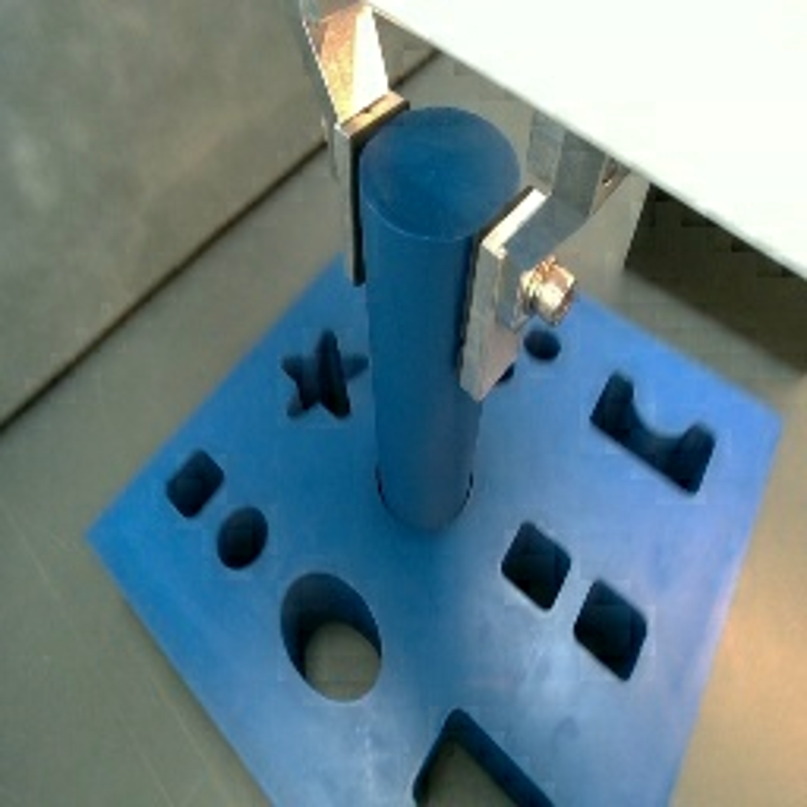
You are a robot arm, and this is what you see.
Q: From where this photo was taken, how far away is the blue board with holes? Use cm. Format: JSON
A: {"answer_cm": 19}
